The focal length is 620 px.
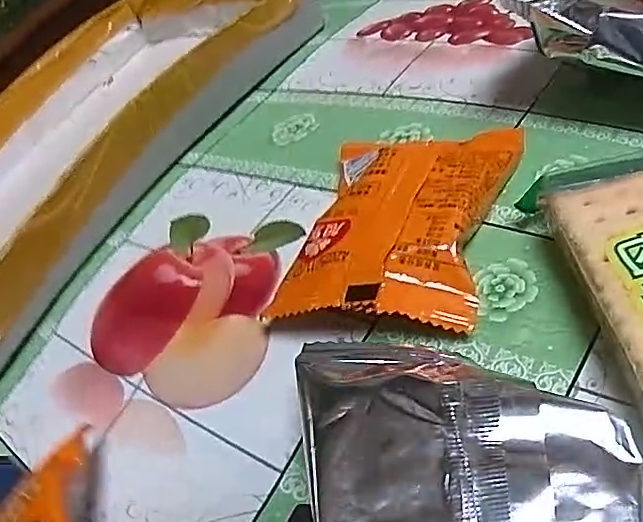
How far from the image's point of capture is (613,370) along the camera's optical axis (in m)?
0.131

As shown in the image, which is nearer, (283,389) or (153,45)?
(283,389)

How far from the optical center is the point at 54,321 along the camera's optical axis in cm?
23.8

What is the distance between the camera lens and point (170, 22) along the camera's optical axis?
1.341 ft

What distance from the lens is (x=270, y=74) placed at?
1.033 feet

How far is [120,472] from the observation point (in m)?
0.170

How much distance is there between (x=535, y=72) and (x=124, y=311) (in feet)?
0.602

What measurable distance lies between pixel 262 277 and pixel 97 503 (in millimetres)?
88

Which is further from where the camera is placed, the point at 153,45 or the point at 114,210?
the point at 153,45

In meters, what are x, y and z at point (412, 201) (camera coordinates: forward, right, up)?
(0.172, 0.025, 0.017)

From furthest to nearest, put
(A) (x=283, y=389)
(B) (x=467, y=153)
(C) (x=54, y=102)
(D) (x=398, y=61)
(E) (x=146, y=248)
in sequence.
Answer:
(C) (x=54, y=102) → (D) (x=398, y=61) → (E) (x=146, y=248) → (B) (x=467, y=153) → (A) (x=283, y=389)

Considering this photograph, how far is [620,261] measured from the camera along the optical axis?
13.0 centimetres

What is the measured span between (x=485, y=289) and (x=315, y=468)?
3.09 inches

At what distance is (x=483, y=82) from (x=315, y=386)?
0.168m

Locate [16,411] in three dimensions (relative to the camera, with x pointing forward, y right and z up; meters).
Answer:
(0.211, -0.120, -0.051)

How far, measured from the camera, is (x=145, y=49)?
42.9 centimetres

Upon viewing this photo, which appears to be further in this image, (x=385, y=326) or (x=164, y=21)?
(x=164, y=21)

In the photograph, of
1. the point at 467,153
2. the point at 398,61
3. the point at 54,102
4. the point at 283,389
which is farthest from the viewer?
the point at 54,102

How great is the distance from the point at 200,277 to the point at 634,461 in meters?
0.159

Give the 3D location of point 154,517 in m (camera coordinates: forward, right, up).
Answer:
(0.155, -0.049, -0.067)

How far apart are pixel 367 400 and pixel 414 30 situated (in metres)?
0.233

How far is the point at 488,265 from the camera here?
0.169 m

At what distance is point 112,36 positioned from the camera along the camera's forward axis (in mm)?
416
